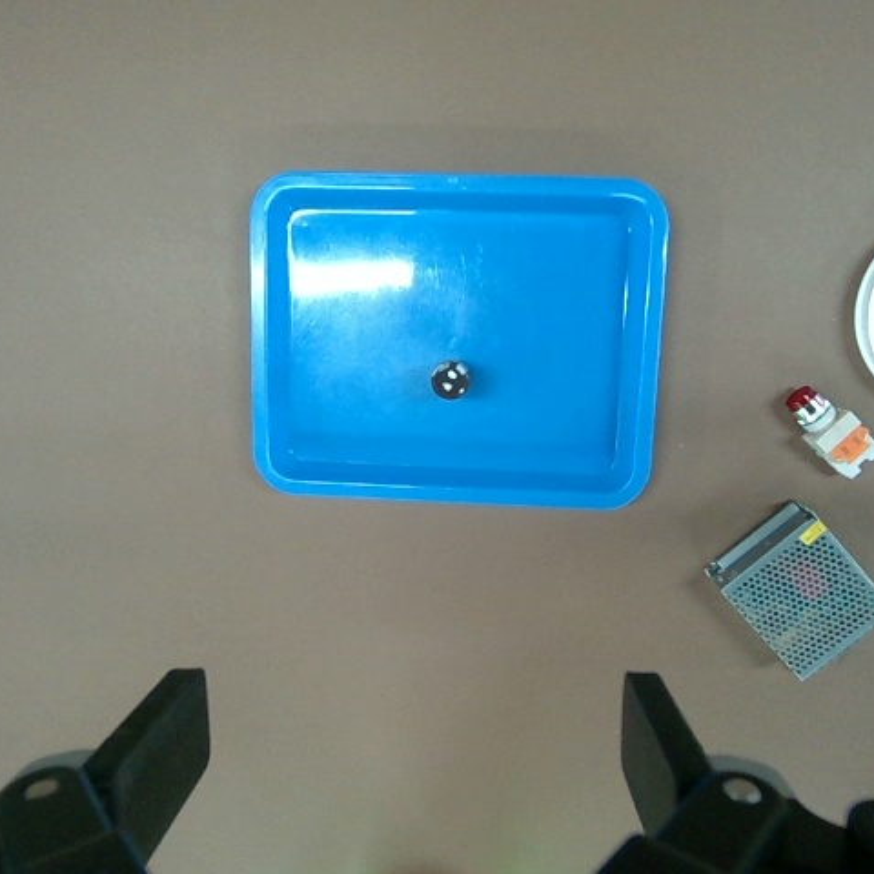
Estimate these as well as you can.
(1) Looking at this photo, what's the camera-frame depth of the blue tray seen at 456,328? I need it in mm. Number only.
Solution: 600
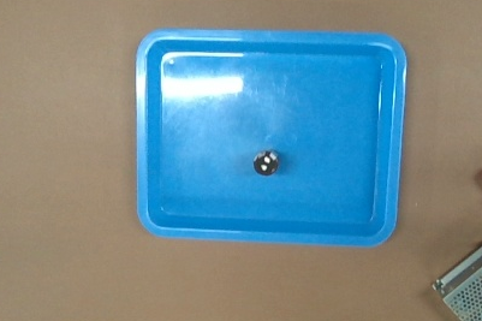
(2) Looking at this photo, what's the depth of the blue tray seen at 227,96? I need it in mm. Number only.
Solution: 608
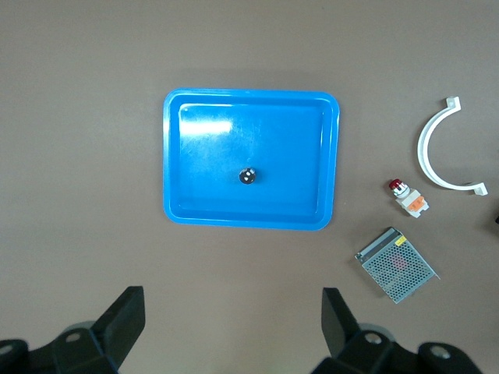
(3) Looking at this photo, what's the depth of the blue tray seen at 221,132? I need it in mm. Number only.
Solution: 606
